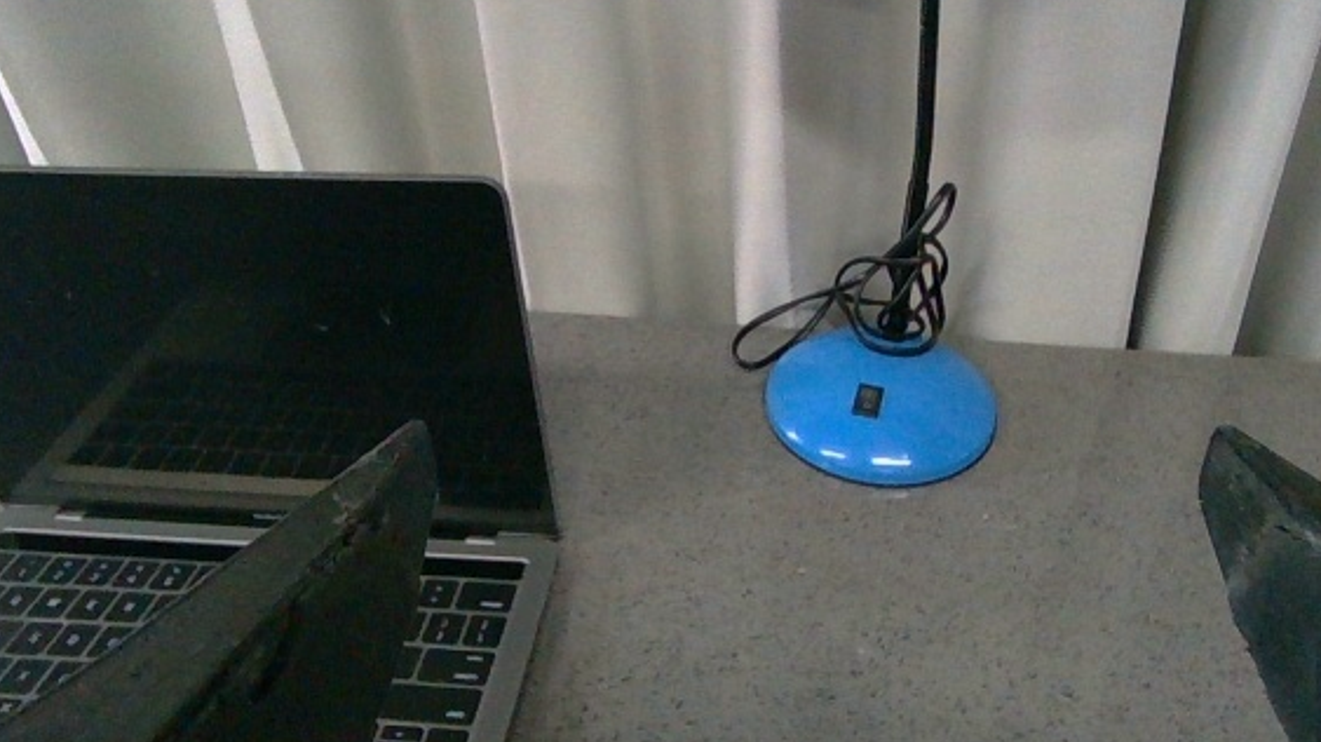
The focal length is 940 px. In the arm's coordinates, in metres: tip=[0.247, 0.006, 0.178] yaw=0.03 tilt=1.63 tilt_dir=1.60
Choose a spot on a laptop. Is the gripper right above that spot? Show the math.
Laptop: pixel (224, 409)
Spot straight below the gripper: below the image
Offset right in the image ≈ -0.257 m
Offset up in the image ≈ 0.287 m
Image right, in the arm's axes = (cos(yaw), sin(yaw)) = (cos(0.03), sin(0.03)) = (1.000, 0.030)
Image up, in the arm's axes = (-sin(yaw), cos(yaw)) = (-0.030, 1.000)
Move = offset right * image right + offset up * image up = -0.257 * (1.000, 0.030) + 0.287 * (-0.030, 1.000) = (-0.266, 0.279) m
Goal = tip + move = (0.247, 0.006) + (-0.266, 0.279) = (-0.019, 0.285) m
Length of the move = sqrt((-0.266)^2 + 0.279^2) = 0.385 m
Lined up (within 0.02 m)? 0.385 >= 0.02, so no
